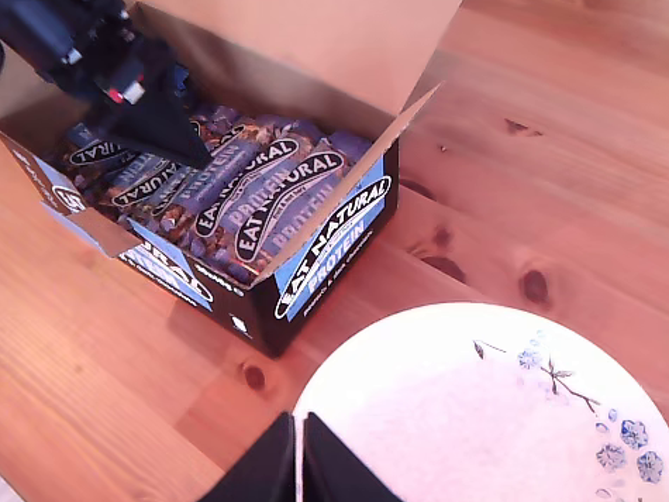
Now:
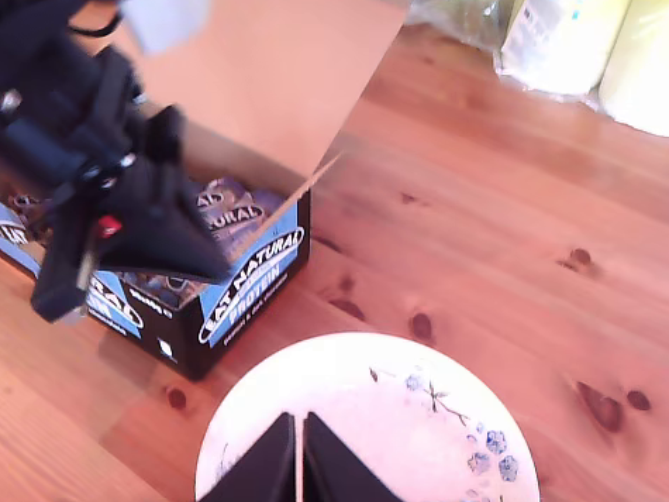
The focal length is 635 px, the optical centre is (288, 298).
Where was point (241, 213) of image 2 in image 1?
[317, 163]
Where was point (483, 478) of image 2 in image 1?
[617, 476]
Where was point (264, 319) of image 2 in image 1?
[347, 282]
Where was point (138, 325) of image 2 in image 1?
[208, 298]
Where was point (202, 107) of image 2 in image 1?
[266, 35]
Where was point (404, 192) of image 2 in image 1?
[510, 120]
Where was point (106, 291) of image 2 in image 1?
[170, 263]
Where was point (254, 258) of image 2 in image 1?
[334, 218]
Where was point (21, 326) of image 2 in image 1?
[87, 298]
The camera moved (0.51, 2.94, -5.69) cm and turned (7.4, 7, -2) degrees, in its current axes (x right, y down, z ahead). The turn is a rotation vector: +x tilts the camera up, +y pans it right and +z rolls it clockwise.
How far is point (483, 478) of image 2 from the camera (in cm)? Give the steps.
In image 1: (617, 476)
Lens distortion: small
With the camera's turn undone = (617, 476) rotated by (-7.4, -7, 2) degrees = (529, 566)
Parallax in y = 566 − 478 = 88 px
Pixels from centre = 566 − 298 = 268 px
Depth = (focal length × move down − pixels from centre × move ahead) ÷ parallax = (635 × 2.94 − 268 × (-5.69)) ÷ 88 = (1866.9 − (-1524.92)) ÷ 88 = 3391.82 ÷ 88 = 38.5 cm
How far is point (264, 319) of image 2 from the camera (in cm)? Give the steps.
In image 1: (347, 282)
Lens distortion: small
With the camera's turn undone = (347, 282) rotated by (-7.4, -7, 2) degrees = (268, 365)
Parallax in y = 365 − 319 = 46 px
Pixels from centre = 365 − 298 = 67 px
Depth = (focal length × move down − pixels from centre × move ahead) ÷ parallax = (635 × 2.94 − 67 × (-5.69)) ÷ 46 = (1866.9 − (-381.23)) ÷ 46 = 2248.13 ÷ 46 = 48.9 cm
